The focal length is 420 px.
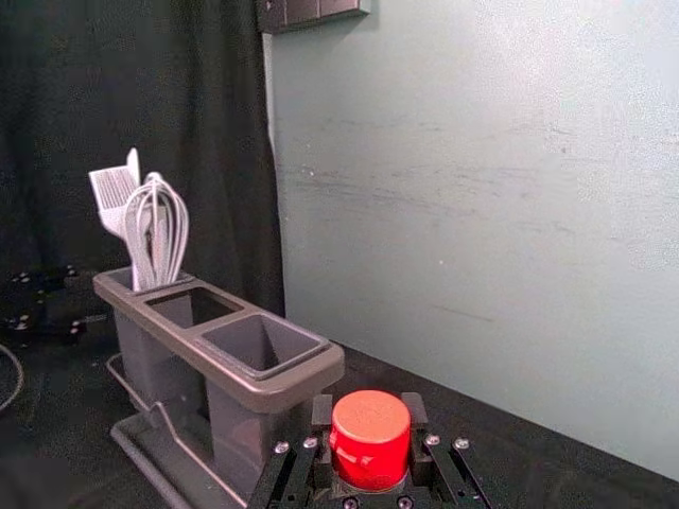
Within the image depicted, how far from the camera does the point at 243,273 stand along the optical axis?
1.003 metres

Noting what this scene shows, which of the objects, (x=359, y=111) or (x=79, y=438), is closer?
(x=79, y=438)

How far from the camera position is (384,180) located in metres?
0.797

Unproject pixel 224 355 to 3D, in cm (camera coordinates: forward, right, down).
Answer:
(21.9, -6.0, 5.3)

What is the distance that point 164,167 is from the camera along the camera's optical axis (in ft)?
2.863

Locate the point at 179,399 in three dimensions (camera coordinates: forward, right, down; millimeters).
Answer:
(348, -133, 121)

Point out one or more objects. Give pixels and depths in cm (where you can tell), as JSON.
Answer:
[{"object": "red cap", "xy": [371, 436]}, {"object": "dark curtain", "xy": [139, 85], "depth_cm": 80.1}]

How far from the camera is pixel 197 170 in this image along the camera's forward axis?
2.987 ft

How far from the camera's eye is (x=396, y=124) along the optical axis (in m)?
0.753

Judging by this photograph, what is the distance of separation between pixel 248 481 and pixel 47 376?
37.0 cm

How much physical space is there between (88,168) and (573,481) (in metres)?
0.882

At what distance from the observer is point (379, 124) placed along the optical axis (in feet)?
2.539

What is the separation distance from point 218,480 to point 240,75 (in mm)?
830

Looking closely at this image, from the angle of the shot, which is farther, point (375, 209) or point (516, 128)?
point (375, 209)

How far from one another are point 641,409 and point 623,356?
84mm

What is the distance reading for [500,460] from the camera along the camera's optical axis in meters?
0.367

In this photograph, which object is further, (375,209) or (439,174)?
(375,209)

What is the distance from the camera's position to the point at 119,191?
31.9 centimetres
